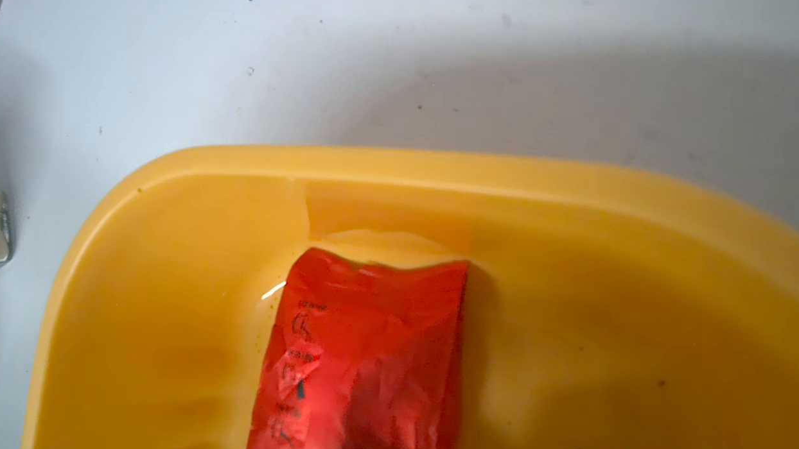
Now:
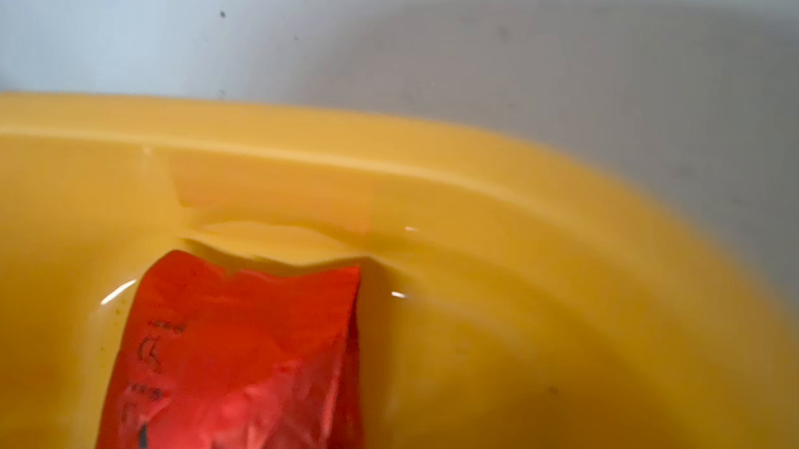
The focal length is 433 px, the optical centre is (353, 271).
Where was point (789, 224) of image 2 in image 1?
[718, 178]
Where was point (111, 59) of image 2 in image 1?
[141, 41]
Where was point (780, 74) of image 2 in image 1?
[714, 63]
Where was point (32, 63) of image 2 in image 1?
[58, 42]
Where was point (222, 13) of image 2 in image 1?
[251, 1]
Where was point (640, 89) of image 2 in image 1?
[610, 73]
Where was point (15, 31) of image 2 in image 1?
[39, 11]
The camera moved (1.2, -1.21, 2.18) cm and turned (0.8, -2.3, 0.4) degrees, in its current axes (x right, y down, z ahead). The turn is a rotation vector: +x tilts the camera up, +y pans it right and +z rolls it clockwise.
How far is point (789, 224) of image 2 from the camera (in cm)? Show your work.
In image 1: (718, 178)
Lens distortion: small
Without the rotation = (718, 178) rotated by (-0.8, 2.3, -0.4) degrees = (747, 178)
Parallax in y = 178 - 224 = -46 px
Pixels from centre = 178 - 271 = -93 px
Depth = (focal length * move down - pixels from centre * move ahead) / parallax = (433 * (-1.21) - (-93) * 2.18) / (-46) = (-523.93 - (-202.74)) / (-46) = -321.19 / (-46) = 7.0 cm
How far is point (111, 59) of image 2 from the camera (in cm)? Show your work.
In image 1: (141, 41)
Lens distortion: small, but non-square pixels can throw off triangulation
Depth: about 18.4 cm
